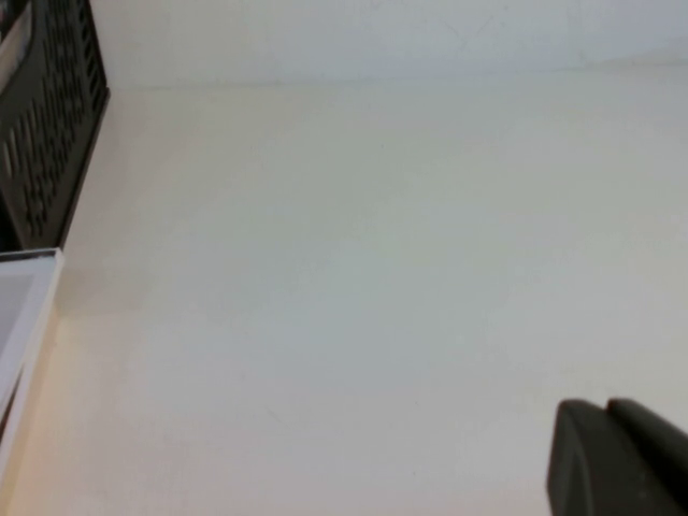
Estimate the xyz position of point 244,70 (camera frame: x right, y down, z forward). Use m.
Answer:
(-0.081, -0.178, 0.562)

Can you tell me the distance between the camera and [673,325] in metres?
0.346

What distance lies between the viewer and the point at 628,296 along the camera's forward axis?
1.192 ft

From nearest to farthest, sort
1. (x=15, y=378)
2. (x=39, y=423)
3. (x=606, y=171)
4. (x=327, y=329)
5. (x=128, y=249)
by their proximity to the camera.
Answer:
(x=15, y=378)
(x=39, y=423)
(x=327, y=329)
(x=128, y=249)
(x=606, y=171)

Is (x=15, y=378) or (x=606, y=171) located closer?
(x=15, y=378)

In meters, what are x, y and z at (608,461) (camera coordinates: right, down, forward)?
(0.036, 0.025, 0.088)

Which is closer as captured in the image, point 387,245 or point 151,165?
point 387,245

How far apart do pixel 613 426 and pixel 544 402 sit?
0.723 feet

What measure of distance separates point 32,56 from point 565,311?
328 mm

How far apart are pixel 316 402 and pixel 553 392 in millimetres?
113

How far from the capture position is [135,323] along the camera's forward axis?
0.342 meters

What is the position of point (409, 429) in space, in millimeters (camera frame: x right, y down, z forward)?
(32, 70, 292)

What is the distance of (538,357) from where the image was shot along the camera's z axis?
0.327m

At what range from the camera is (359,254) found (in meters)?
0.389

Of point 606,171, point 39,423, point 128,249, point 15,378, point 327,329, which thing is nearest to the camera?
point 15,378

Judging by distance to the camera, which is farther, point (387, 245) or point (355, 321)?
point (387, 245)

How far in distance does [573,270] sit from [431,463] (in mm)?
164

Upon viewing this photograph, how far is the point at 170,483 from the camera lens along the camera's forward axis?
270mm

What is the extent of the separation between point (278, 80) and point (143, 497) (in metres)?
0.406

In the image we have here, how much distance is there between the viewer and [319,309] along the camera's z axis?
1.154 feet

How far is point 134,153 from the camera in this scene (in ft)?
1.568

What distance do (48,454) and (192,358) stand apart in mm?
76

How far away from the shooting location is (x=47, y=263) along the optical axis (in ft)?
0.995
